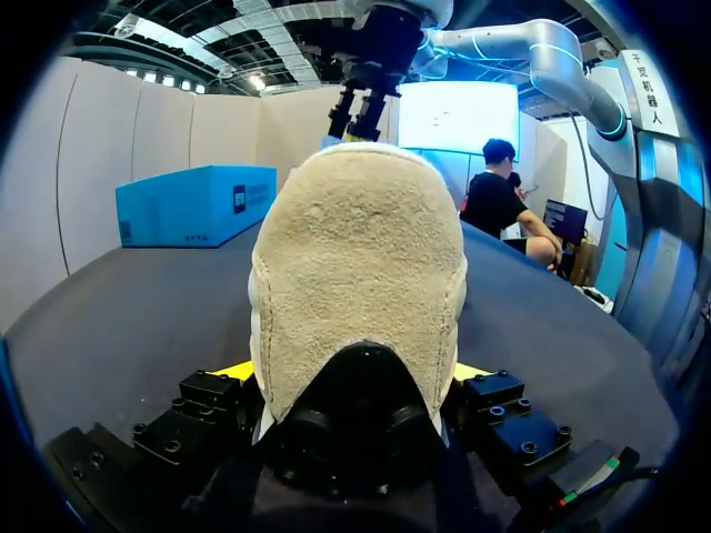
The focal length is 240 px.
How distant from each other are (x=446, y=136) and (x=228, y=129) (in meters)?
2.211

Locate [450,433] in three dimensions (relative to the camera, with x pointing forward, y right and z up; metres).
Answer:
(0.064, 0.035, -0.058)

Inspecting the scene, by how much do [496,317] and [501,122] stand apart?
184.9cm

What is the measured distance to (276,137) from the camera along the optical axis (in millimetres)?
2231

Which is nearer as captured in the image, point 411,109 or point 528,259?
point 528,259

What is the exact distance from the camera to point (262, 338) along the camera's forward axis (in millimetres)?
67

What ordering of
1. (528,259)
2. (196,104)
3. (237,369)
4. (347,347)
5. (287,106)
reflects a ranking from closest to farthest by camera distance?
1. (347,347)
2. (237,369)
3. (528,259)
4. (196,104)
5. (287,106)

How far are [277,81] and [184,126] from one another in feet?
11.340

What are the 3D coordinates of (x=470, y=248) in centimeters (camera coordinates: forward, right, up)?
(45.5, 24.8, 5.1)

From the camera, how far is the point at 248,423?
7.1 centimetres

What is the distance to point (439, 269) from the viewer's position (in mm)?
69

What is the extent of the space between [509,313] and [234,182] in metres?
0.484

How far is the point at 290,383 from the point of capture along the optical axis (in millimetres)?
64

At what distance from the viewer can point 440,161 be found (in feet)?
6.163

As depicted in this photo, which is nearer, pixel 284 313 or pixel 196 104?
pixel 284 313

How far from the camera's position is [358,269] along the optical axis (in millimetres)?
66

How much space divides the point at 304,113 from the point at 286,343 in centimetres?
267.5

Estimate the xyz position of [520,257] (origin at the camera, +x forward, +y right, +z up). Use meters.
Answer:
(0.432, 0.375, 0.034)

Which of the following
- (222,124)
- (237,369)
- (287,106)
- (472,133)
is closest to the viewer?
(237,369)

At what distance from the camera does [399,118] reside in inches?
68.62

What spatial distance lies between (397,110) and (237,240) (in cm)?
215.2

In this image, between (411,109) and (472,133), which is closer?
(472,133)

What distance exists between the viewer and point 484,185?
1087 millimetres
